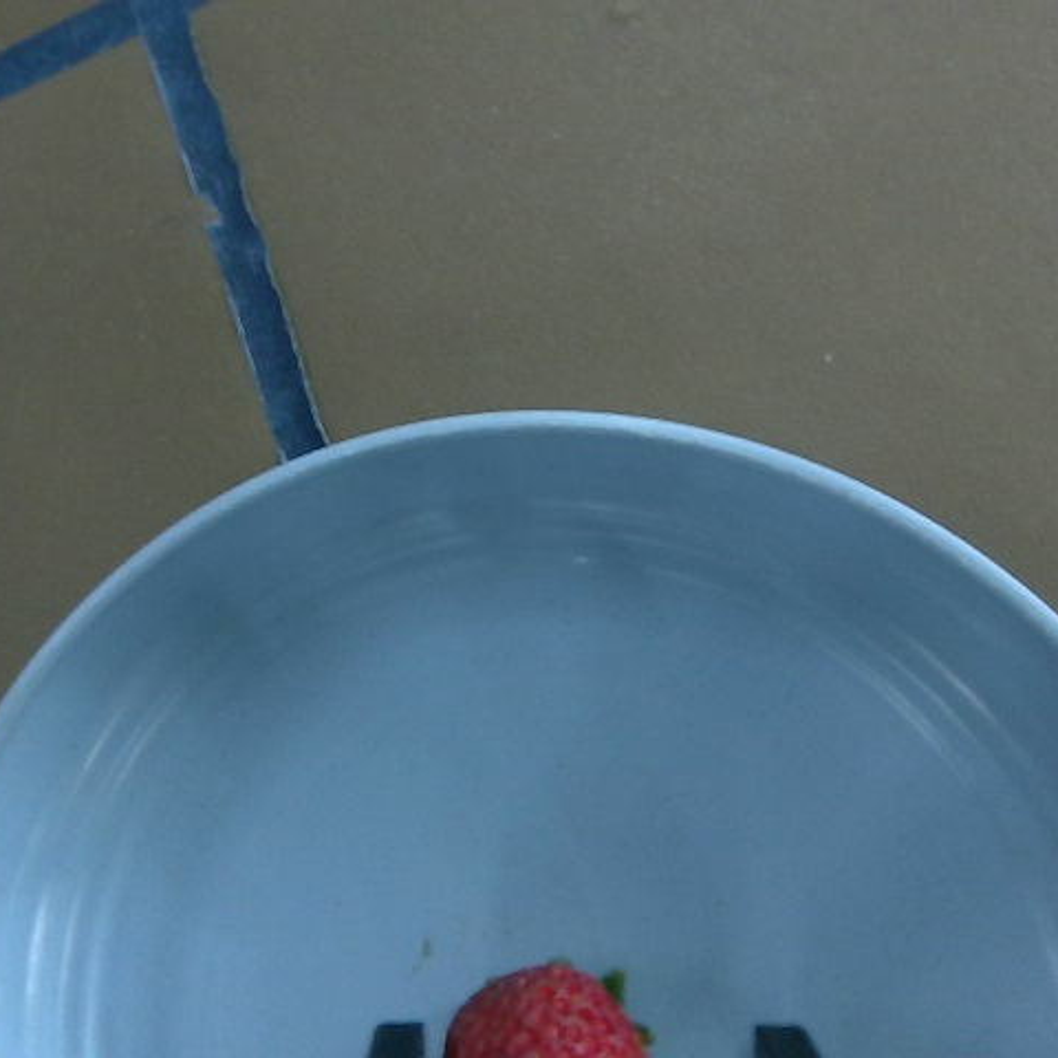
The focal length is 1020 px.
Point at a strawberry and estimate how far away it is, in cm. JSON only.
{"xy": [541, 1012], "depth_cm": 14.4}
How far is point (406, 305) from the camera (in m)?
0.181
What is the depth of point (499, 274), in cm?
17.9
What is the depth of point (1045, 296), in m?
0.163
